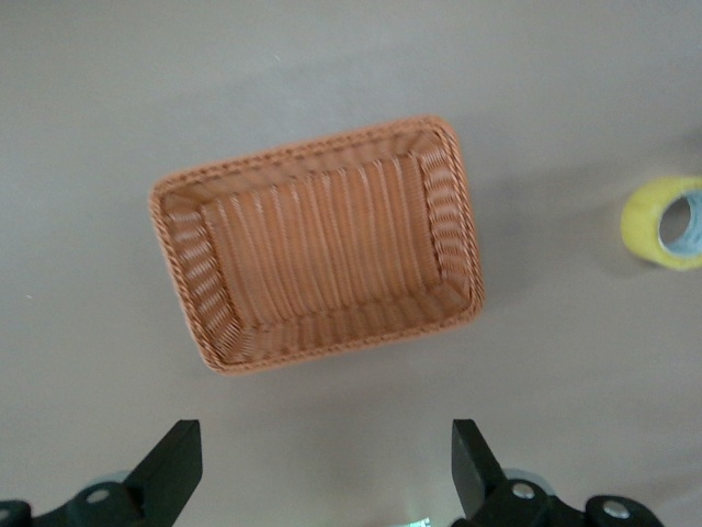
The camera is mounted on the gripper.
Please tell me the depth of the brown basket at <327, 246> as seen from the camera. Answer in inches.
~20.9 in
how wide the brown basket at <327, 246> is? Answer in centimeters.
~23.9 cm
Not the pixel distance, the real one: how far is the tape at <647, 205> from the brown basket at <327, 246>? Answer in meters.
~0.388 m
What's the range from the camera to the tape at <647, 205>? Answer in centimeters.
~50.3 cm
